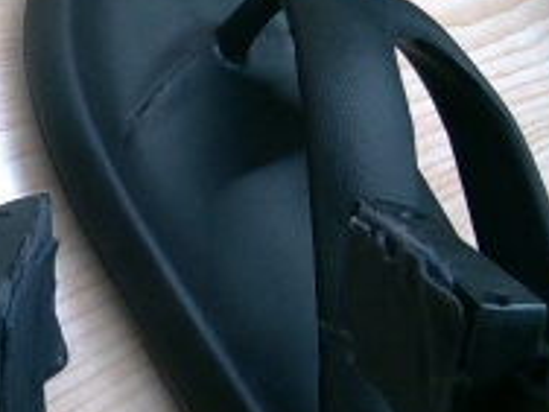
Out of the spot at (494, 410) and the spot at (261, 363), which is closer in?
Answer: the spot at (494, 410)
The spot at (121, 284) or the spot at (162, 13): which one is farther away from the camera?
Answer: the spot at (162, 13)
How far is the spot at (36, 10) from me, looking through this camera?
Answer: about 16.2 centimetres
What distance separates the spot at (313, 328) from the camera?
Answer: about 16.8 centimetres
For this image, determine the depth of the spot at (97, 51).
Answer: about 16.5 centimetres
